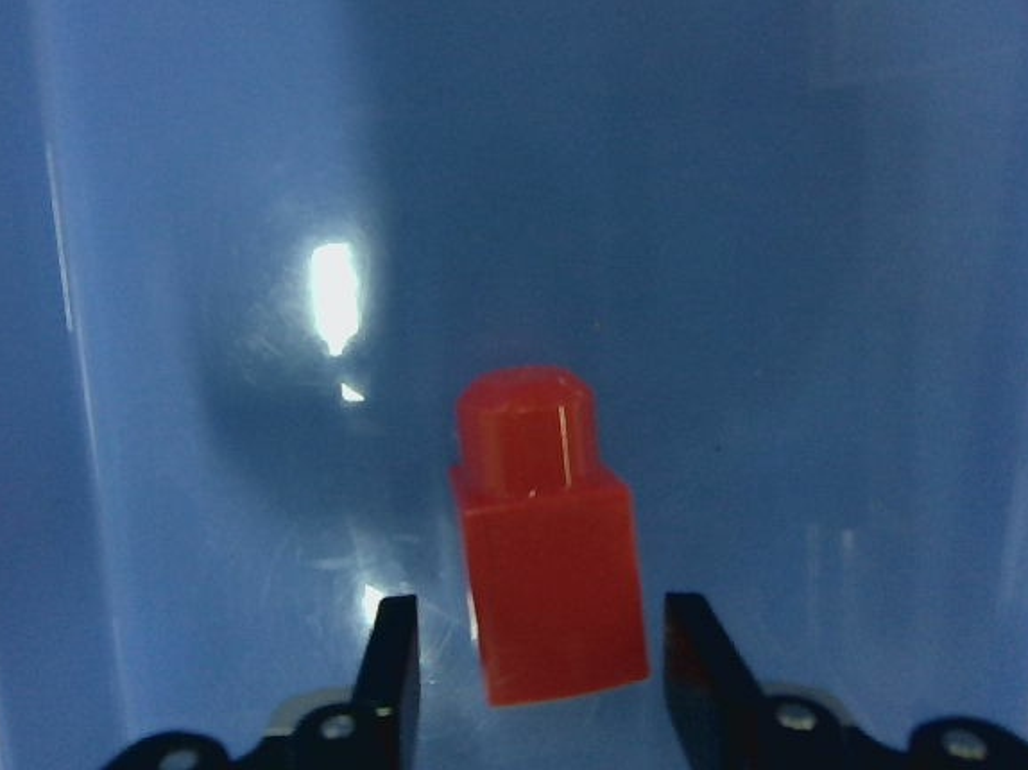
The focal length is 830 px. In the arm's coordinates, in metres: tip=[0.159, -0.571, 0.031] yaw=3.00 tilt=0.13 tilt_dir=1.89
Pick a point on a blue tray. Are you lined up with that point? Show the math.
Blue tray: at (167, 179)
Spot straight below the gripper: (539, 640)
Offset right in the picture: about -0.074 m
Offset up in the picture: about 0.087 m
Picture right, in the arm's axes = (cos(yaw), sin(yaw)) = (cos(3.00), sin(3.00)) = (-0.990, 0.141)
Picture up, in the arm's axes = (-sin(yaw), cos(yaw)) = (-0.141, -0.990)
Move = offset right * picture right + offset up * picture up = -0.074 * (-0.990, 0.141) + 0.087 * (-0.141, -0.990) = (0.061, -0.097) m
Goal = tip + move = (0.159, -0.571) + (0.061, -0.097) = (0.220, -0.668) m
Distance to move = sqrt(0.061^2 + (-0.097)^2) = 0.115 m
Lined up (within 0.02 m)? 0.115 >= 0.02, so no
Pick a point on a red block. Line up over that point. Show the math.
Red block: at (548, 557)
Spot straight below the gripper: (539, 640)
Offset right in the picture: about 0.002 m
Offset up in the picture: about 0.016 m
Picture right, in the arm's axes = (cos(yaw), sin(yaw)) = (cos(3.00), sin(3.00)) = (-0.990, 0.141)
Picture up, in the arm's axes = (-sin(yaw), cos(yaw)) = (-0.141, -0.990)
Move = offset right * picture right + offset up * picture up = 0.002 * (-0.990, 0.141) + 0.016 * (-0.141, -0.990) = (-0.004, -0.016) m
Goal = tip + move = (0.159, -0.571) + (-0.004, -0.016) = (0.155, -0.587) m
Distance to move = sqrt((-0.004)^2 + (-0.016)^2) = 0.016 m
Lined up to begin with (within 0.02 m)? 0.016 < 0.02, so yes
